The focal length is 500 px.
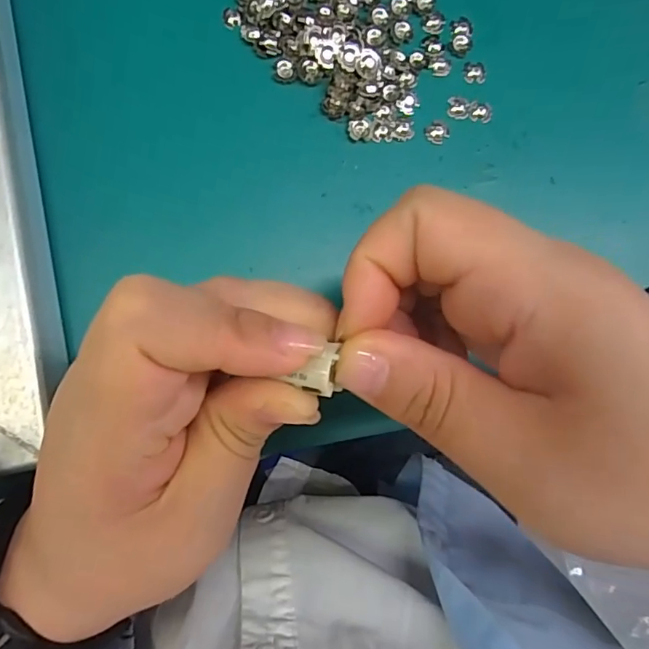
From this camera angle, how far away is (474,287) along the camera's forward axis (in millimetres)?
115

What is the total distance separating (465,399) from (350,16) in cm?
17.8

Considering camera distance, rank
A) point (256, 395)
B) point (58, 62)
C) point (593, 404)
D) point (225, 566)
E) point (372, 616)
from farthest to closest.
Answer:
1. point (225, 566)
2. point (372, 616)
3. point (58, 62)
4. point (256, 395)
5. point (593, 404)

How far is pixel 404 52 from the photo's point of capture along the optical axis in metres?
0.219

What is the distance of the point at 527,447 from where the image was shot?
0.109m

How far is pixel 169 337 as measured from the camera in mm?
103

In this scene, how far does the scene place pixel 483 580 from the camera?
24.4 centimetres

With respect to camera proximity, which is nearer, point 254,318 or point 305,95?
point 254,318

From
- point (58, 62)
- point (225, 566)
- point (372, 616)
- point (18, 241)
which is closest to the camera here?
point (18, 241)

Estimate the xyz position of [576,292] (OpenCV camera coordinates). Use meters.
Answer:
(0.054, -0.007, 0.107)

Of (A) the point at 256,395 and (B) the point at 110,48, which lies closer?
(A) the point at 256,395

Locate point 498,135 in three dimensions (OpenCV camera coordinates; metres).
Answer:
(0.076, -0.083, 0.222)

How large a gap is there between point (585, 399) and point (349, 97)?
0.160 m

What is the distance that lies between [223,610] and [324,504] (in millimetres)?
80

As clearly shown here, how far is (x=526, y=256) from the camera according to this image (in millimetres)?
112

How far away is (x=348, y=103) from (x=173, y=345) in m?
0.152

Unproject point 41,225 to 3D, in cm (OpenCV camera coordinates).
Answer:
(-10.4, -3.6, 18.6)

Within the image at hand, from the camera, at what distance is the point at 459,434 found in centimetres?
11.6

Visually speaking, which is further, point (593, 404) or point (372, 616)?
point (372, 616)

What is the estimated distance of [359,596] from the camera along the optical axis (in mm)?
236

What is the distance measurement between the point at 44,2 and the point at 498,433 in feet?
0.777

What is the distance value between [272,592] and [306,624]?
0.023 metres

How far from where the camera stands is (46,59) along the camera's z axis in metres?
0.201
